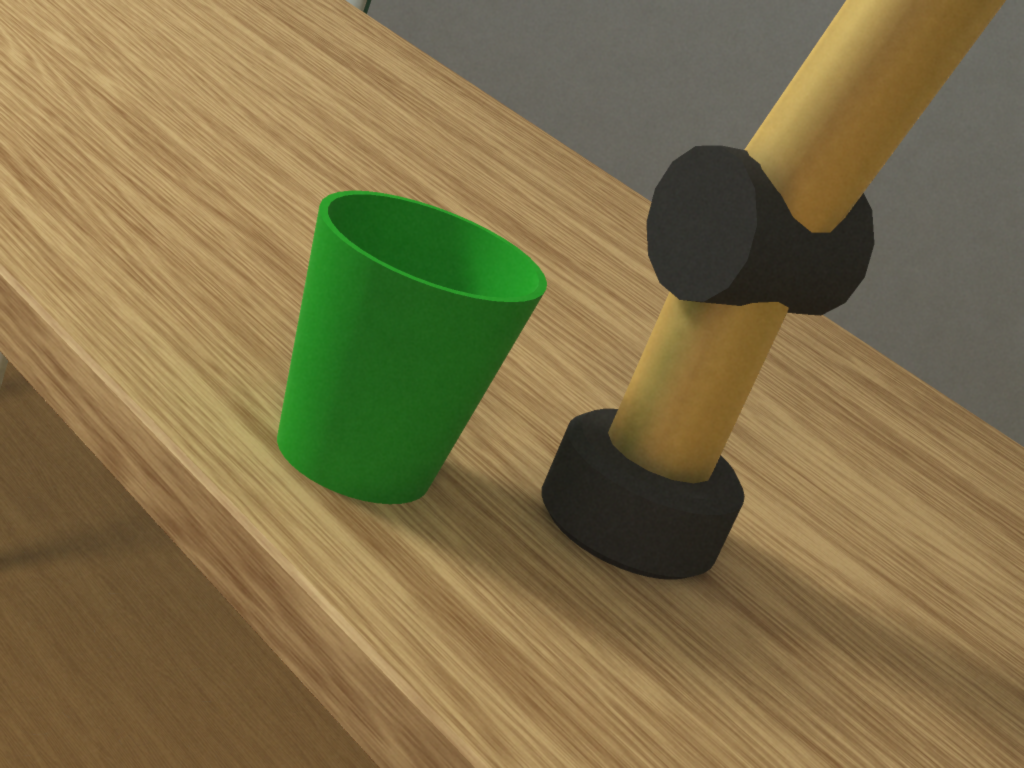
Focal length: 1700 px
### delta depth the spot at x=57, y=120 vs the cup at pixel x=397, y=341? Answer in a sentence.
The additional distance from the camera to the spot at x=57, y=120, beyond the cup at pixel x=397, y=341, is 26.4 cm.

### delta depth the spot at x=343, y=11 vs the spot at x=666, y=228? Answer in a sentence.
The additional distance from the camera to the spot at x=343, y=11, beyond the spot at x=666, y=228, is 65.7 cm.

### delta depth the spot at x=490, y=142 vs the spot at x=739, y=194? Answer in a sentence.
The additional distance from the camera to the spot at x=490, y=142, beyond the spot at x=739, y=194, is 50.7 cm.

